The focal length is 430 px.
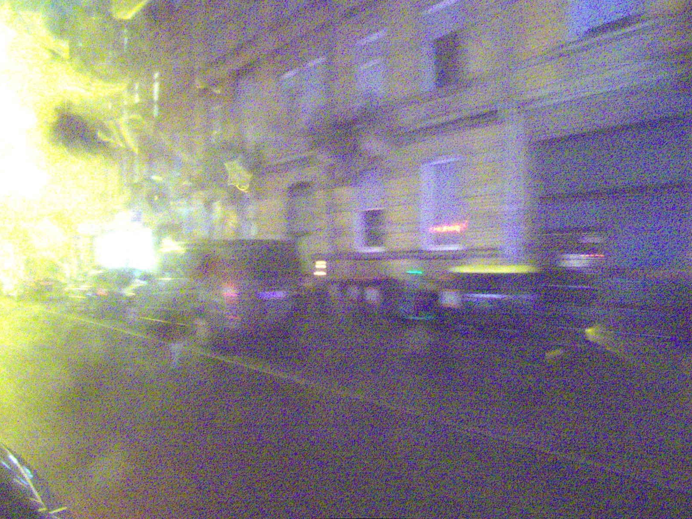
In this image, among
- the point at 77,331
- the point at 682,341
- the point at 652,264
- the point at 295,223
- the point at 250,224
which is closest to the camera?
the point at 682,341

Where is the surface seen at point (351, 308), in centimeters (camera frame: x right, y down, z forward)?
(15, 122, 1105)

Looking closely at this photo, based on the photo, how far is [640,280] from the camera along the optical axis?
7267 millimetres

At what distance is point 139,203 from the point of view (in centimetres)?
2004

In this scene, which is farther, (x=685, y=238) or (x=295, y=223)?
(x=295, y=223)

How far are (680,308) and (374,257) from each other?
21.2ft

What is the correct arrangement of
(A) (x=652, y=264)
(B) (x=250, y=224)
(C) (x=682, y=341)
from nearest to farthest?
(C) (x=682, y=341) → (A) (x=652, y=264) → (B) (x=250, y=224)

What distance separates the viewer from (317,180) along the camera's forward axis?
12.7 meters

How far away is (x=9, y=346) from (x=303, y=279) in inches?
209

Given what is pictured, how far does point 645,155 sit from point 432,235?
4.51m

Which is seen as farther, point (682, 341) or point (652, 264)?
point (652, 264)

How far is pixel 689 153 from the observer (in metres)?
6.80

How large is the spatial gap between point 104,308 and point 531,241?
1100cm

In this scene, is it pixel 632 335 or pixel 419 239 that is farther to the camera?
pixel 419 239

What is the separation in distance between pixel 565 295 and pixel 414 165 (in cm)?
447

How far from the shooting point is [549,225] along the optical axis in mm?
8329

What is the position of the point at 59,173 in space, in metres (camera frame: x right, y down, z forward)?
(-19.61, -5.72, 30.50)

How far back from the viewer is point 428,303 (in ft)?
32.7

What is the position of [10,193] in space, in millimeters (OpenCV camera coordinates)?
(-30580, -5860, 40780)

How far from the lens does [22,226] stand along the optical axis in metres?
39.8

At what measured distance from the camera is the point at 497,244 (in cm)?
889

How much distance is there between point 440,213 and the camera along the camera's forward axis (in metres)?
10.2

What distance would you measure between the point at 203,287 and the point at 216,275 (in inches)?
17.8
